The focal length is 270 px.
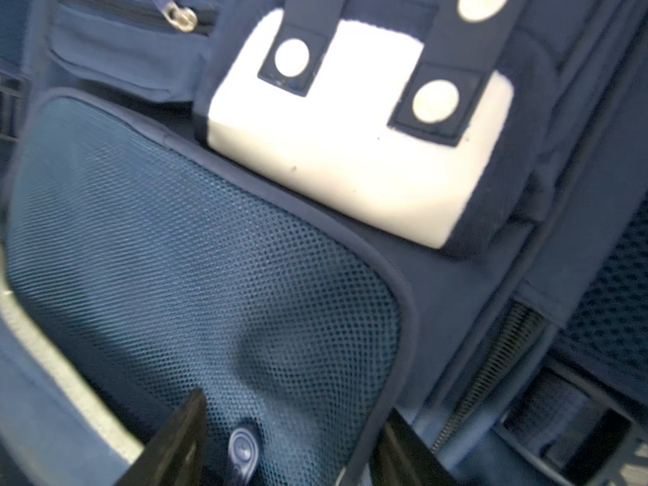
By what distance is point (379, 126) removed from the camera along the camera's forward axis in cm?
8.9

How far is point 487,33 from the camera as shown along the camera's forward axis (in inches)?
3.22

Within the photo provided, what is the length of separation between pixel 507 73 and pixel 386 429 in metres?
0.099

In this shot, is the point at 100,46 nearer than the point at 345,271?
No

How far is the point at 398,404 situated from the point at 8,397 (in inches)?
7.13

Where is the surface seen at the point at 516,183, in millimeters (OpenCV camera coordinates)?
(54, -16, 84)

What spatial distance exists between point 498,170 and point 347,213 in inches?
1.74

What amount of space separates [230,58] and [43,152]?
0.106 m

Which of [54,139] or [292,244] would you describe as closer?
[292,244]

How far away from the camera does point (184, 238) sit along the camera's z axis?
0.321 feet

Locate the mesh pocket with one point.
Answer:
(208, 273)

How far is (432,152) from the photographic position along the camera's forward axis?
0.280 feet

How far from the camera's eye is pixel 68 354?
0.110 m

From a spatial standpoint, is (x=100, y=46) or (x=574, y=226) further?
(x=100, y=46)

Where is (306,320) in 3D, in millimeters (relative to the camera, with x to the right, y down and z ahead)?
(-6, 23, 87)

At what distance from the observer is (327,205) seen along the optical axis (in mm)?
99

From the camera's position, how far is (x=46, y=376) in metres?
0.108

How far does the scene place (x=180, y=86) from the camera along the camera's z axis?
108 mm
